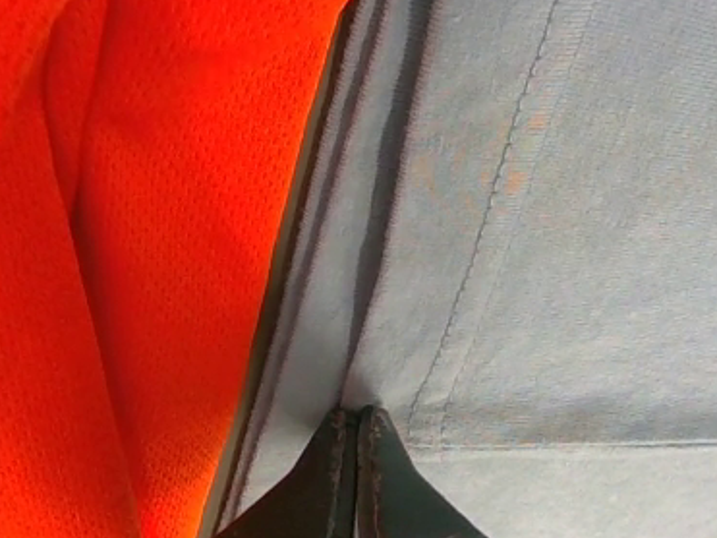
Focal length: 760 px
Prompt: the spot at pixel (399, 202) vs the spot at pixel (625, 432), which is further away
A: the spot at pixel (625, 432)
B: the spot at pixel (399, 202)
Response: A

Prompt: the spot at pixel (14, 467) vs the grey-blue t-shirt seen at (690, 153), which is further away
A: the spot at pixel (14, 467)
B: the grey-blue t-shirt seen at (690, 153)
Response: B

Prompt: the spot at pixel (285, 41) vs the spot at pixel (712, 142), which is further away
A: the spot at pixel (285, 41)
B: the spot at pixel (712, 142)
Response: B

Prompt: Give an estimate of the distance between the grey-blue t-shirt seen at (690, 153) and the spot at pixel (399, 202).
A: 0.049 metres
B: 0.025 metres
Response: A

Prompt: How distant is the spot at pixel (29, 451) from the spot at pixel (14, 467) in metres?
Response: 0.003 metres

